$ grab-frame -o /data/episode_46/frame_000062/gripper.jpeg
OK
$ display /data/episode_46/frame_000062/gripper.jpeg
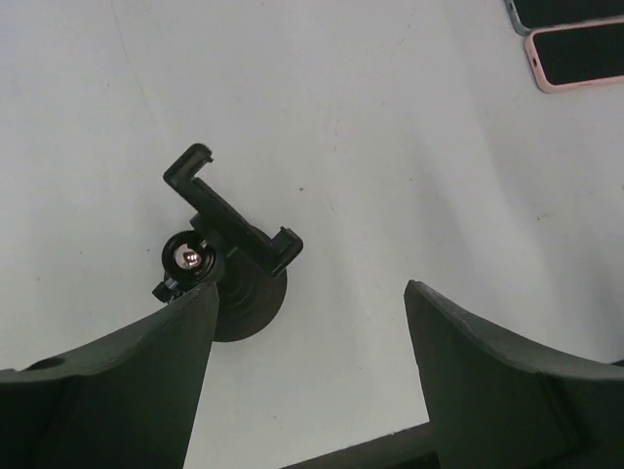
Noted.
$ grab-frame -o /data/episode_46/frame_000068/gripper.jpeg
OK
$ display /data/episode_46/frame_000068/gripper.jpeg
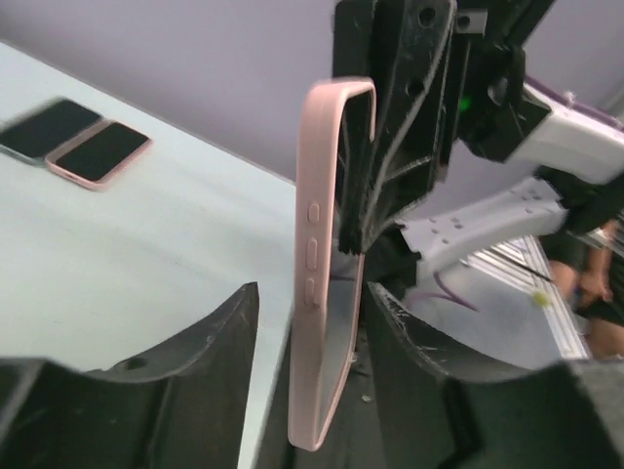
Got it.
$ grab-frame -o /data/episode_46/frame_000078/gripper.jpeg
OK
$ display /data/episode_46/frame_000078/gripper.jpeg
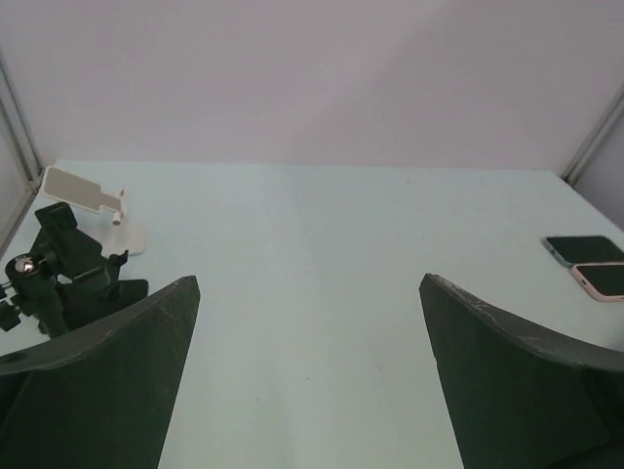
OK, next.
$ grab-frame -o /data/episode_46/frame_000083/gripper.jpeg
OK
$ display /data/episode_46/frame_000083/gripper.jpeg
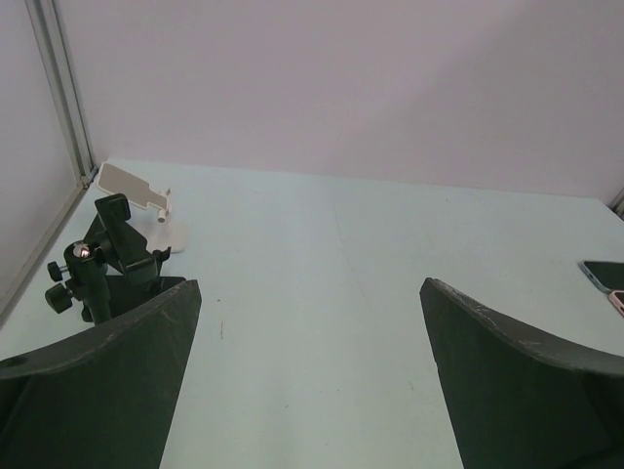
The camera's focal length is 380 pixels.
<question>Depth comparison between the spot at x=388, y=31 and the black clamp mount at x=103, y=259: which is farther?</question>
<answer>the spot at x=388, y=31</answer>
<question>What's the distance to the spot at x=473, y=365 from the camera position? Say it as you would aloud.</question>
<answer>ten centimetres</answer>
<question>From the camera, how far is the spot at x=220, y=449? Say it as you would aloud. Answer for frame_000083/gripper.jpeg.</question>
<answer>thirty-seven centimetres</answer>
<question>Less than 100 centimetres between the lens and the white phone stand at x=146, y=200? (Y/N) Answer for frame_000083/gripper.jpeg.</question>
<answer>Y</answer>
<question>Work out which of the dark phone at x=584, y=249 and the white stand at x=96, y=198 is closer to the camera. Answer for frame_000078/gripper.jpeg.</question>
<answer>the white stand</answer>
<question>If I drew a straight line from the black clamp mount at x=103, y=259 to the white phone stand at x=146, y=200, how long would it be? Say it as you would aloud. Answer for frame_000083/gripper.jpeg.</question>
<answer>twenty-one centimetres</answer>
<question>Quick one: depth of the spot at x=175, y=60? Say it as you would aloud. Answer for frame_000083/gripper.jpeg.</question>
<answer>sixty-two centimetres</answer>
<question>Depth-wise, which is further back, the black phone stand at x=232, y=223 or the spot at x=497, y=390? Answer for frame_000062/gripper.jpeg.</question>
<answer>the black phone stand at x=232, y=223</answer>
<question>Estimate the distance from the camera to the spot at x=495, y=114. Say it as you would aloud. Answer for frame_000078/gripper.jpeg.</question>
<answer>eighty centimetres</answer>
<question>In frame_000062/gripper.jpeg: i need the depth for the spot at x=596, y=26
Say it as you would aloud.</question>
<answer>forty-five centimetres</answer>
